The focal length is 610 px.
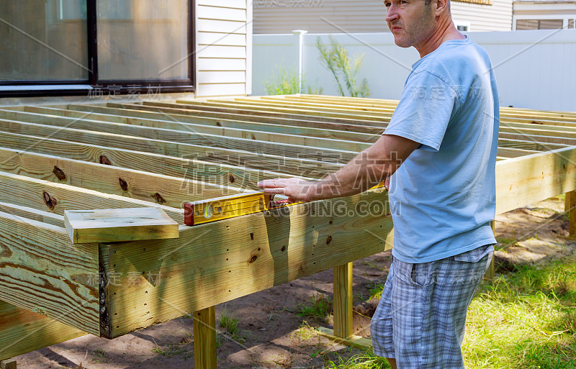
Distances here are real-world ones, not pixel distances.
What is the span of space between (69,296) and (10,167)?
182 centimetres

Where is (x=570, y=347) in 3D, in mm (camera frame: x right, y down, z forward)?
(1776, 1022, 3809)

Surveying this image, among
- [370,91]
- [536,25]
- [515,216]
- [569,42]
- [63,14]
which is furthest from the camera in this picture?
[536,25]

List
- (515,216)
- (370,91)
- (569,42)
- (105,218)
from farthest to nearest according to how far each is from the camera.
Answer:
(370,91)
(569,42)
(515,216)
(105,218)

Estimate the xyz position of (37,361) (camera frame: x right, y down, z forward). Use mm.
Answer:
(-1622, 1145, 3918)

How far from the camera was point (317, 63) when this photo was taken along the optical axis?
1434 cm

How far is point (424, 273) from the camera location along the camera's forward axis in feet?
7.02

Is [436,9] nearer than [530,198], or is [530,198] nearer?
[436,9]

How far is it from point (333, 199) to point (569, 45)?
9.77 metres

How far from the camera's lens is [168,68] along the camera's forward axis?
24.8 ft

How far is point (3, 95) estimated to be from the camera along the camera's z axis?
6.10 m

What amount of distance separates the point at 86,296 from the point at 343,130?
10.9 ft

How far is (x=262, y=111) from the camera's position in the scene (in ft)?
20.7

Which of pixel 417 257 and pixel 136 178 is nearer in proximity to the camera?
pixel 417 257

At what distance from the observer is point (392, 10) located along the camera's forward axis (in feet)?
6.87

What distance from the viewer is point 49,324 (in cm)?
290

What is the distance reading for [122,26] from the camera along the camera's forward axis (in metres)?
6.95

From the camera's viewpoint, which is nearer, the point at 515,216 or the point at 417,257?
the point at 417,257

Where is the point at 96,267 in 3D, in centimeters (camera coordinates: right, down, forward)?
(-61, 26, 193)

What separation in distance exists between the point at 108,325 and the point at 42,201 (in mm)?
1041

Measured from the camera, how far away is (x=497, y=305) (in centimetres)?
456

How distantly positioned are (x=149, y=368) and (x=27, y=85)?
377 cm

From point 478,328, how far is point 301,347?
4.06 feet
